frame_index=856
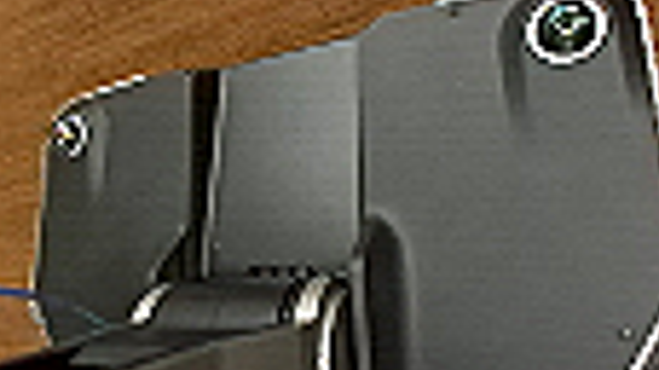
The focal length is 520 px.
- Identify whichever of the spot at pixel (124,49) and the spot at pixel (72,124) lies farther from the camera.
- the spot at pixel (124,49)
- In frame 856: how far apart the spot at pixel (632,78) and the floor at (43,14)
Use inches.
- 39.6 inches
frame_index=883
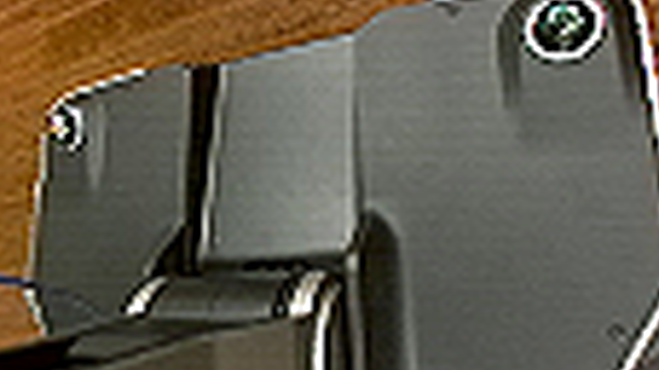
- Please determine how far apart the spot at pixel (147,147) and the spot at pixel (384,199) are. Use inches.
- 10.9 inches
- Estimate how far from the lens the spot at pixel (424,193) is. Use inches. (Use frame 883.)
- 16.9 inches
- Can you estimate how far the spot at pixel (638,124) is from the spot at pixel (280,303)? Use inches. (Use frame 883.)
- 11.3 inches
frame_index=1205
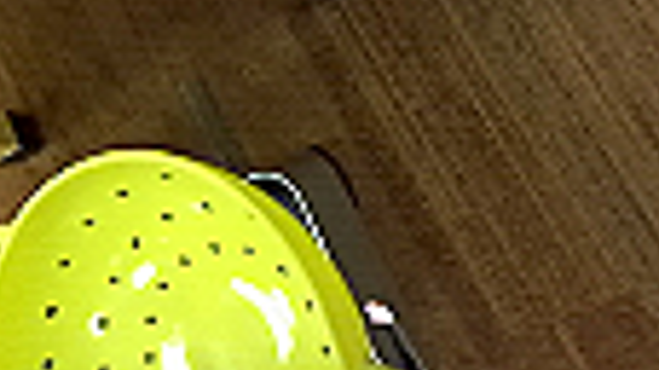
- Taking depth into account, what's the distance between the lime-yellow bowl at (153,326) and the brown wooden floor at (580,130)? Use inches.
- 28.0 inches
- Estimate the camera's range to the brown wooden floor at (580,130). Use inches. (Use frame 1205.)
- 29.3 inches
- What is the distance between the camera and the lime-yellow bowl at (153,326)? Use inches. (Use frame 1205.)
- 7.2 inches
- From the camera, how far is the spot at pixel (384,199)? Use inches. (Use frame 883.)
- 17.3 inches
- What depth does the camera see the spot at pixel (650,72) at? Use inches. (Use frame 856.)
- 15.2 inches
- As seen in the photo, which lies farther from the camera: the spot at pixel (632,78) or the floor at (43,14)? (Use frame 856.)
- the floor at (43,14)
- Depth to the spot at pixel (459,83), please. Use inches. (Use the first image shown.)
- 17.3 inches
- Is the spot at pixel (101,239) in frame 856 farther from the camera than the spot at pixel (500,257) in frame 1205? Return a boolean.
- false
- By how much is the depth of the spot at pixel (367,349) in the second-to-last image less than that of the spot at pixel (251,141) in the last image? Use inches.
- 18.4 inches
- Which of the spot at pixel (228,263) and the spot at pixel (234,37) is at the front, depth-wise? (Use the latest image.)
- the spot at pixel (228,263)
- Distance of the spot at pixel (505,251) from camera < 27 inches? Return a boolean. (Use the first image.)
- true
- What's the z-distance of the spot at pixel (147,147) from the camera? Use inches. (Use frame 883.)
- 22.1 inches
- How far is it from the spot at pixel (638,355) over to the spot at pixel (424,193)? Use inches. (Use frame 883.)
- 7.2 inches
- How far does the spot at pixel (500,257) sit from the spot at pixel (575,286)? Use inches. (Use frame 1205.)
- 4.3 inches
